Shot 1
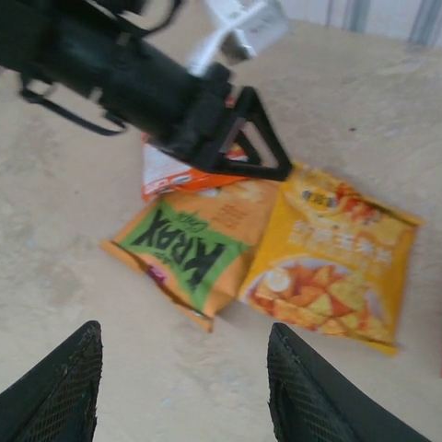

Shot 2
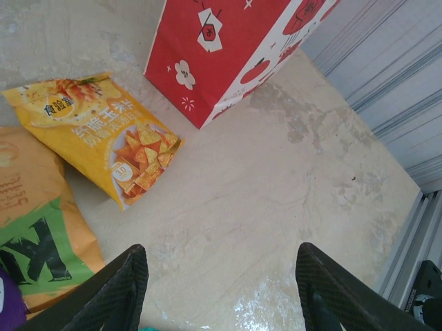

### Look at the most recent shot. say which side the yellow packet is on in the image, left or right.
left

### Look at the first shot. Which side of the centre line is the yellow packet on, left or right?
right

